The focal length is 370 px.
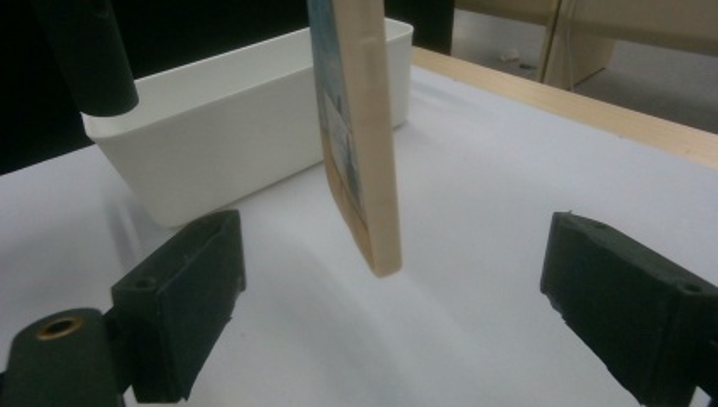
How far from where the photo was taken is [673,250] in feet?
0.775

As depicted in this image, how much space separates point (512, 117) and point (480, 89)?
4.17 inches

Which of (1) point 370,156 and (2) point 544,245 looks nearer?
(1) point 370,156

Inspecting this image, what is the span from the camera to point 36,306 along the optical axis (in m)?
0.258

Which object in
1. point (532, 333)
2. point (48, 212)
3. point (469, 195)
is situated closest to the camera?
point (532, 333)

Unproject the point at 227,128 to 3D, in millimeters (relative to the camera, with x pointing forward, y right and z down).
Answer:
(276, -98, -57)

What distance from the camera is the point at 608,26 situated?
1340 millimetres

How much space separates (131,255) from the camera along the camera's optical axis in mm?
286

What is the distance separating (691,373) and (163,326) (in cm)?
9.1

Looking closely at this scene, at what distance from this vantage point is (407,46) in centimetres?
33.2

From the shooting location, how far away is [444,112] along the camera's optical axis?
0.400 metres

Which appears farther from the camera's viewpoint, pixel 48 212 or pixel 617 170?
pixel 48 212

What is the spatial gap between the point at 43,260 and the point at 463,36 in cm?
258.3

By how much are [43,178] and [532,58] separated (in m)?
2.256

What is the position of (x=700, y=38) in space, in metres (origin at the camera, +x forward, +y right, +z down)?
(1.167, 1.086, -0.525)

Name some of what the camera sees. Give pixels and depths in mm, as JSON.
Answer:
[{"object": "bin", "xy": [244, 109], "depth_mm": 276}]

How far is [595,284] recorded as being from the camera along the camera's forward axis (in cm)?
7.7

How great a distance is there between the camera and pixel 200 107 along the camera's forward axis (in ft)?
0.847
